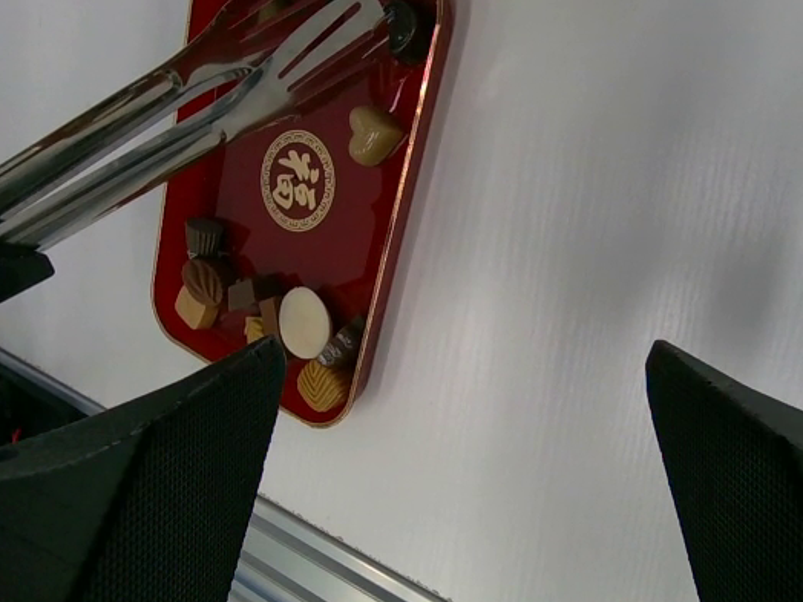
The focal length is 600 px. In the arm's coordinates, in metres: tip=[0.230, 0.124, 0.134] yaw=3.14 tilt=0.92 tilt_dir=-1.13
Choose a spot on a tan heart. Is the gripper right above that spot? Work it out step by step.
Tan heart: at (377, 134)
Where the gripper would land: (607, 303)
Offset right in the picture ~ -0.110 m
Offset up in the picture ~ 0.077 m
Picture right, in the arm's axes = (cos(yaw), sin(yaw)) = (cos(3.14), sin(3.14)) = (-1.000, 0.002)
Picture up, in the arm's axes = (-sin(yaw), cos(yaw)) = (-0.002, -1.000)
Move = offset right * picture right + offset up * picture up = -0.110 * (-1.000, 0.002) + 0.077 * (-0.002, -1.000) = (0.110, -0.077) m
New position = tip + move = (0.230, 0.124) + (0.110, -0.077) = (0.340, 0.047) m
Length of the move = sqrt(0.110**2 + (-0.077)**2) = 0.134 m
Lined up (within 0.02 m)? 0.134 >= 0.02, so no
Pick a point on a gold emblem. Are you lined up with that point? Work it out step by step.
Gold emblem: at (296, 170)
Where the gripper would land: (607, 303)
Offset right in the picture ~ -0.174 m
Offset up in the picture ~ 0.063 m
Picture right, in the arm's axes = (cos(yaw), sin(yaw)) = (cos(3.14), sin(3.14)) = (-1.000, 0.002)
Picture up, in the arm's axes = (-sin(yaw), cos(yaw)) = (-0.002, -1.000)
Move = offset right * picture right + offset up * picture up = -0.174 * (-1.000, 0.002) + 0.063 * (-0.002, -1.000) = (0.174, -0.063) m
New position = tip + move = (0.230, 0.124) + (0.174, -0.063) = (0.404, 0.061) m
Length of the move = sqrt(0.174**2 + (-0.063)**2) = 0.185 m
Lined up (within 0.02 m)? 0.185 >= 0.02, so no
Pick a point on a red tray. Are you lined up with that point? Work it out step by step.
Red tray: at (344, 259)
Where the gripper would land: (607, 303)
Offset right in the picture ~ -0.142 m
Offset up in the picture ~ 0.015 m
Picture right, in the arm's axes = (cos(yaw), sin(yaw)) = (cos(3.14), sin(3.14)) = (-1.000, 0.002)
Picture up, in the arm's axes = (-sin(yaw), cos(yaw)) = (-0.002, -1.000)
Move = offset right * picture right + offset up * picture up = -0.142 * (-1.000, 0.002) + 0.015 * (-0.002, -1.000) = (0.142, -0.015) m
New position = tip + move = (0.230, 0.124) + (0.142, -0.015) = (0.372, 0.109) m
Length of the move = sqrt(0.142**2 + (-0.015)**2) = 0.143 m
Lined up (within 0.02 m)? 0.143 >= 0.02, so no
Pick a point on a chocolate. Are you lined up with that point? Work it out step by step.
Chocolate: at (340, 351)
Where the gripper would land: (607, 303)
Offset right in the picture ~ -0.131 m
Offset up in the picture ~ -0.031 m
Picture right, in the arm's axes = (cos(yaw), sin(yaw)) = (cos(3.14), sin(3.14)) = (-1.000, 0.002)
Picture up, in the arm's axes = (-sin(yaw), cos(yaw)) = (-0.002, -1.000)
Move = offset right * picture right + offset up * picture up = -0.131 * (-1.000, 0.002) + (-0.031) * (-0.002, -1.000) = (0.131, 0.031) m
New position = tip + move = (0.230, 0.124) + (0.131, 0.031) = (0.361, 0.155) m
Length of the move = sqrt(0.131**2 + 0.031**2) = 0.135 m
Lined up (within 0.02 m)? 0.135 >= 0.02, so no
